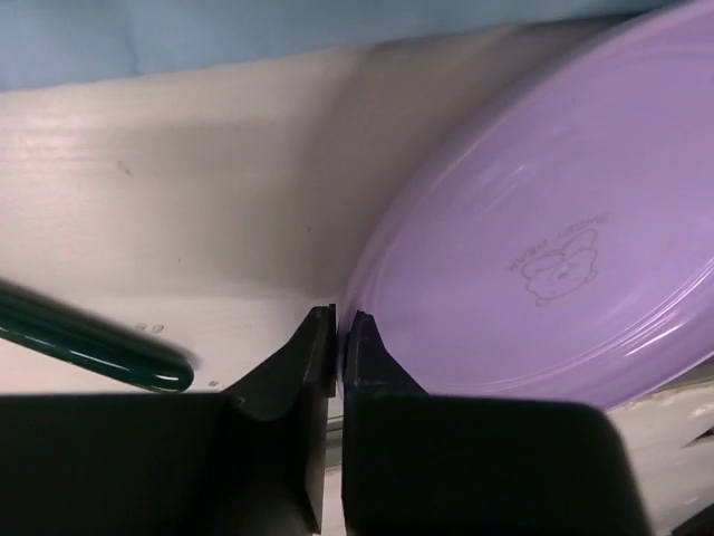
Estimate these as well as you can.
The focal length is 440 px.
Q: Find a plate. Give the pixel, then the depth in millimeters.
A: (536, 223), 151 mm
